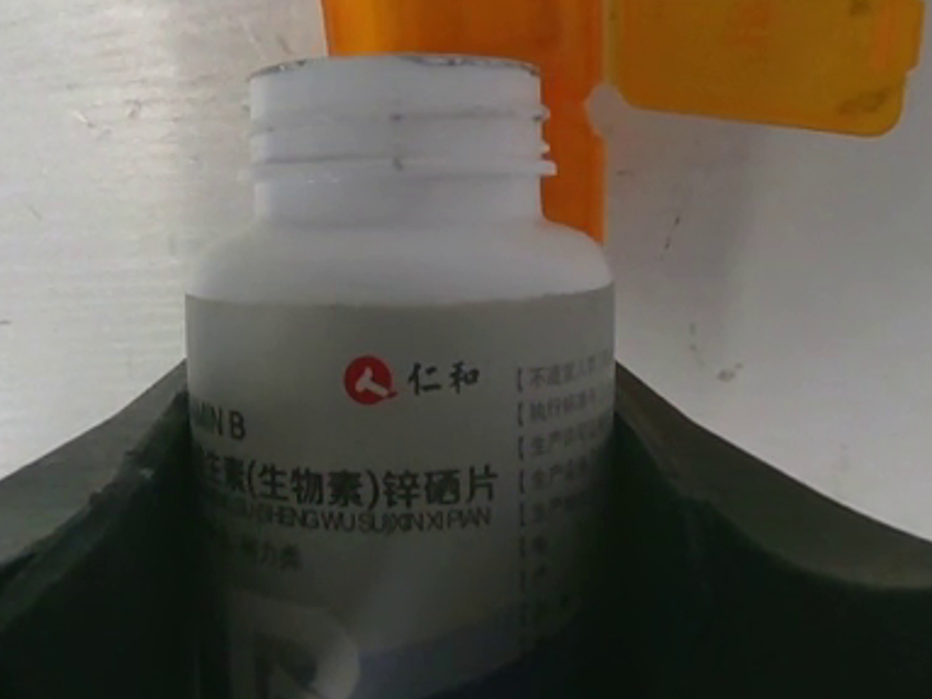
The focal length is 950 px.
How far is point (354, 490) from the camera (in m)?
0.092
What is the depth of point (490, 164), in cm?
9.9
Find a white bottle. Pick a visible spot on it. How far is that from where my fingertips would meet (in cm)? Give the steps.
Where the fingertips would meet: pixel (408, 360), depth ≈ 14.9 cm
White bottle: pixel (400, 339), depth ≈ 9.1 cm
Ahead = object depth − fingertip depth = 9.1 − 14.9 = -5.8 cm
Right of the fingertips ≈ 0.0 cm
Down from the fingertips ≈ -0.9 cm
Straight-line distance = √(ahead² + right² + down²) = √((-5.8)² + 0.0² + (-0.9)²) = 5.9 cm
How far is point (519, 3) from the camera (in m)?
0.131
